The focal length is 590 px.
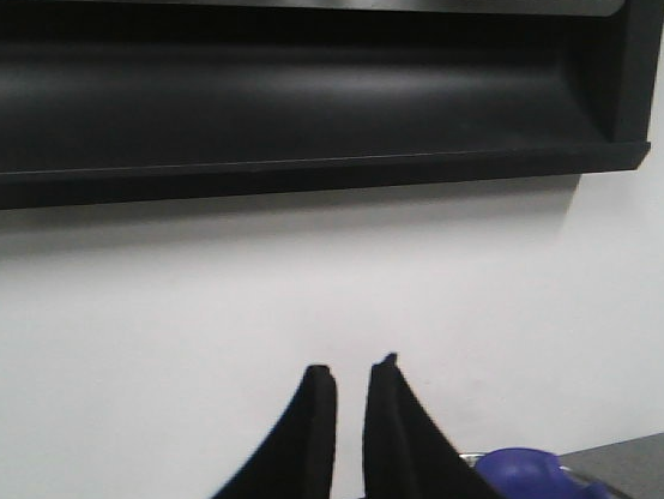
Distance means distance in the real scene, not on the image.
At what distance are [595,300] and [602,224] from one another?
74mm

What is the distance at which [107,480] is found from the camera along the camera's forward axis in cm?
48.6

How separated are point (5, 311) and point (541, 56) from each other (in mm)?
454

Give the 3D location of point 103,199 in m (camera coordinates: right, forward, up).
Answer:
(-0.141, 0.372, 0.031)

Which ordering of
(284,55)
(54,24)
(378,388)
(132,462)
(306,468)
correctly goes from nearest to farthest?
(306,468) < (378,388) < (54,24) < (284,55) < (132,462)

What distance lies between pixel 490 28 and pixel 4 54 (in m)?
0.34

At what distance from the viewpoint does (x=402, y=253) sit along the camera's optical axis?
510 mm

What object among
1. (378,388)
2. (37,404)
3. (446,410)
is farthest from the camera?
(446,410)

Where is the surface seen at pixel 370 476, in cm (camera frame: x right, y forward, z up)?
(0.6, 9.4, -3.6)

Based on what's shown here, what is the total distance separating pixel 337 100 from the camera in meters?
0.42

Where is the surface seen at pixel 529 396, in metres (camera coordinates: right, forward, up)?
(0.193, 0.576, -0.143)

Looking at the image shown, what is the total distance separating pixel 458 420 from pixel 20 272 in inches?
15.46

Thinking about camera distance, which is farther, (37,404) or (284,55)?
(37,404)

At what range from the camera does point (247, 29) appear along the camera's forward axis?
41.0 centimetres

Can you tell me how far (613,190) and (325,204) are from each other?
0.28 m

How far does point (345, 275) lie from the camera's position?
49.9 cm

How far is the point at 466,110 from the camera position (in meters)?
0.45

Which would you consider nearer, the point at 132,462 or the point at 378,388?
the point at 378,388

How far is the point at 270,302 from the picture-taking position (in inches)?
19.14

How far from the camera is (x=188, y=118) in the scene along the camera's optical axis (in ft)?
1.29

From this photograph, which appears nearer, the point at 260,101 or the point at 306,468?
the point at 306,468

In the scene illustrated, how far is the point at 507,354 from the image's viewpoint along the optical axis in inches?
21.98

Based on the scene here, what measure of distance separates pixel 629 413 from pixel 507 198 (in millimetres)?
278
